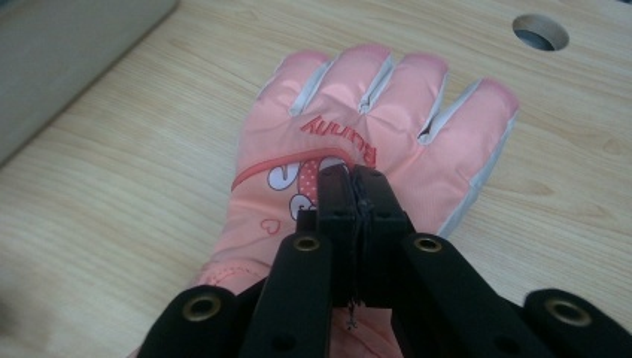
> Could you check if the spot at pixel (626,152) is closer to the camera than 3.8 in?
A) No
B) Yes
A
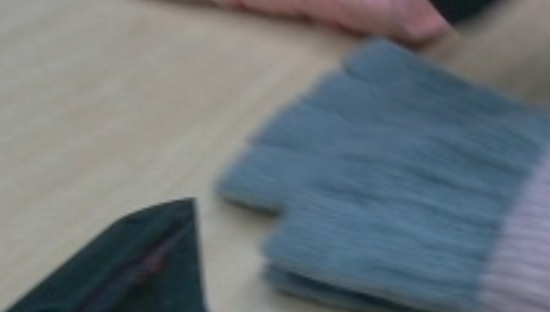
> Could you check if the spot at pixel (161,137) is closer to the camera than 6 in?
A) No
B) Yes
A
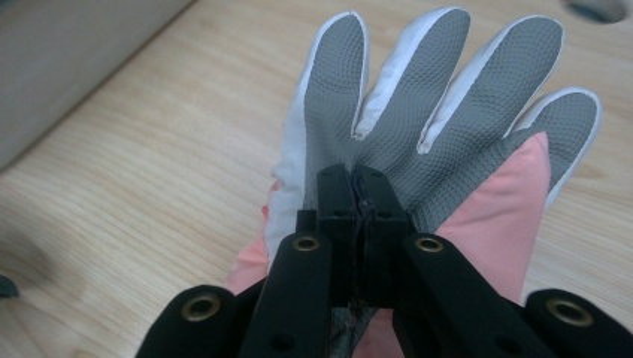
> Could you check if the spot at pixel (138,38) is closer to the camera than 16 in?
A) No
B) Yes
B
